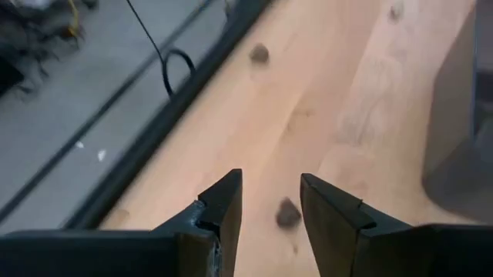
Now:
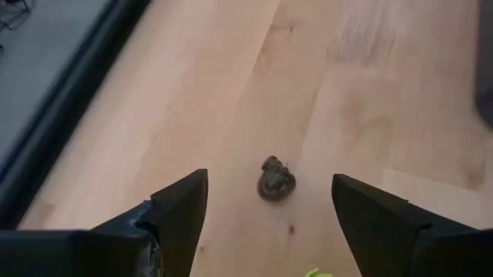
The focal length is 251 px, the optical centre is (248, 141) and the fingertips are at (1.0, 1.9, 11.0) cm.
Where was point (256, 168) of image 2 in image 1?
[275, 205]
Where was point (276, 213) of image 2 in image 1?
[287, 239]
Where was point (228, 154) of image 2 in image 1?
[257, 193]
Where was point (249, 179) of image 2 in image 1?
[270, 212]
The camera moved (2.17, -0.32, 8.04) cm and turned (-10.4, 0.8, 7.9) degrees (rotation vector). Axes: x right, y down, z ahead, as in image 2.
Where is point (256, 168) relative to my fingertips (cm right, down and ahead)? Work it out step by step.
In image 1: (275, 205)
Lens distortion: small
Corrected for the turn = (275, 205) rotated by (10.4, -0.8, -7.9) degrees = (276, 154)
Shift in x = 276 - 256 = 20 px
Pixels from centre = 276 - 248 = 28 px
Depth = (focal length * move right - pixels from centre * move ahead) / shift = (251 * 2.17 - 28 * 8.04) / 20 = (544.67 - 225.12) / 20 = 319.55 / 20 = 16.0 cm
Right of the camera = (x - centre x) * depth / focal length = (256 - 248) * 16.0 / 251 = 0.5 cm
Down from the camera = (y - centre y) * depth / focal length = (168 - 141) * 16.0 / 251 = 1.7 cm
Offset = (right, down, depth) - fingertips = (0.5, 1.7, 16.0) - (1.0, 1.9, 11.0) = (-0.5, -0.2, 5.0) cm
Is that point where the fingertips would close? no
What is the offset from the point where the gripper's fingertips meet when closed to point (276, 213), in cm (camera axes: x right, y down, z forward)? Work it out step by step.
In image 1: (287, 239)
Lens distortion: small
Corrected for the turn = (287, 239) rotated by (10.4, -0.8, -7.9) degrees = (291, 184)
Shift in y = 184 - 213 = -29 px
Pixels from centre = 184 - 141 = 43 px
Depth = (focal length * move down - pixels from centre * move ahead) / shift = (251 * (-0.32) - 43 * 8.04) / (-29) = (-80.32 - 345.72) / (-29) = -426.04 / (-29) = 14.7 cm
Right of the camera = (x - centre x) * depth / focal length = (276 - 248) * 14.7 / 251 = 1.6 cm
Down from the camera = (y - centre y) * depth / focal length = (213 - 141) * 14.7 / 251 = 4.2 cm
Offset = (right, down, depth) - fingertips = (1.6, 4.2, 14.7) - (1.0, 1.9, 11.0) = (0.6, 2.3, 3.7) cm
Is that point where the fingertips would close? no
